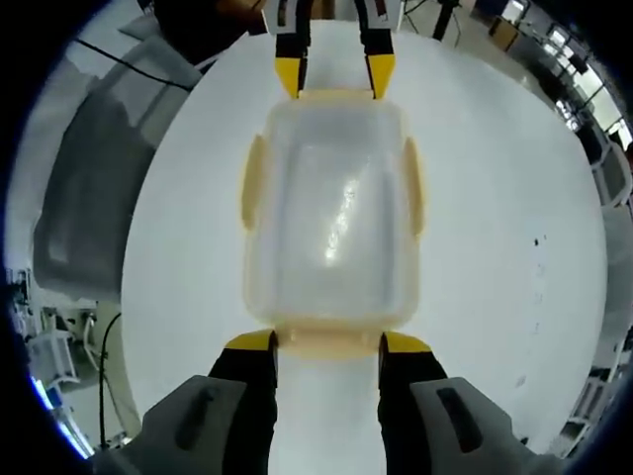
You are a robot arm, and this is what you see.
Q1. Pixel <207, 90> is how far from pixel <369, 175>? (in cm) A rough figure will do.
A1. 31

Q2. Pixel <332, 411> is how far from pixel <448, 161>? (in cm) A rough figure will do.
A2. 31

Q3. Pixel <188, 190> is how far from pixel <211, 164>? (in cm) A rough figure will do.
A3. 4

